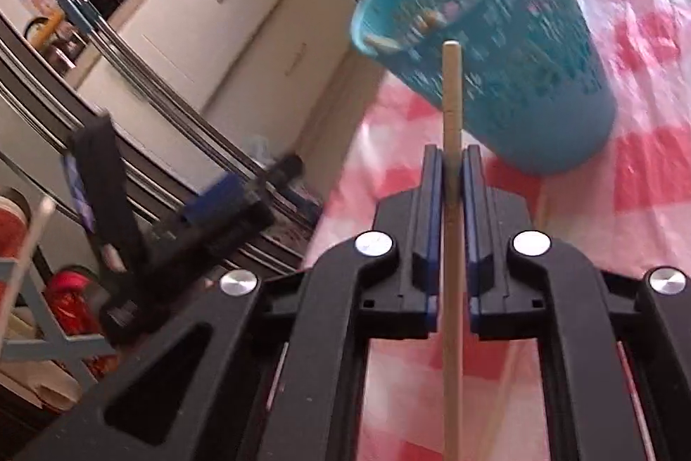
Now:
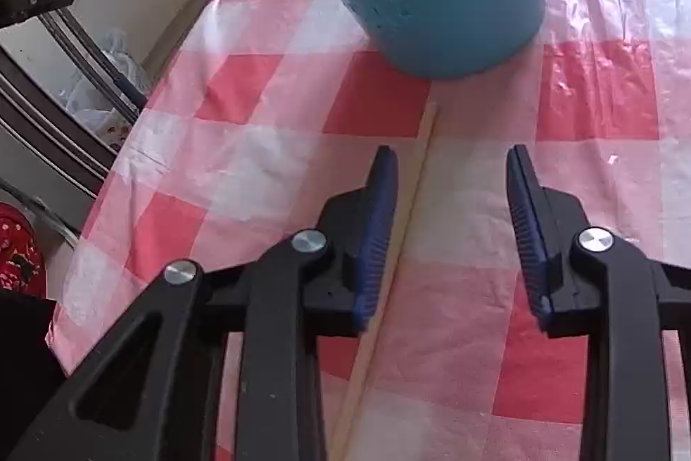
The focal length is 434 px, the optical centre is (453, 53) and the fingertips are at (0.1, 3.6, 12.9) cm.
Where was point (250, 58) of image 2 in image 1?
[404, 170]
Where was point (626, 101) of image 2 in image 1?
[673, 175]
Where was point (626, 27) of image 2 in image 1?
[674, 114]
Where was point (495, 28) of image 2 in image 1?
[580, 135]
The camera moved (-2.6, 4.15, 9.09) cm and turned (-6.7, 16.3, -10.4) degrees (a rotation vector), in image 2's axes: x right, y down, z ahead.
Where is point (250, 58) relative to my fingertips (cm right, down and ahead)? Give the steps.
Same point in image 1: (404, 170)
Lens distortion: too large to triangulate
Estimated depth ≈ 27.7 cm
Right of the camera ≈ -14.1 cm
Down from the camera ≈ 0.3 cm
Offset = (right, down, depth) - fingertips = (-14.1, 0.3, 27.7) - (0.1, 3.6, 12.9) = (-14.2, -3.3, 14.8) cm
Between the fingers? no
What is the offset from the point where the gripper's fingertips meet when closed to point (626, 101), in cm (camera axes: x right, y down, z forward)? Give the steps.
Same point in image 1: (673, 175)
Lens distortion: too large to triangulate
Estimated depth ≈ 18.2 cm
Right of the camera ≈ 7.7 cm
Down from the camera ≈ 2.1 cm
Offset = (right, down, depth) - fingertips = (7.7, 2.1, 18.2) - (0.1, 3.6, 12.9) = (7.6, -1.5, 5.3) cm
Between the fingers? no
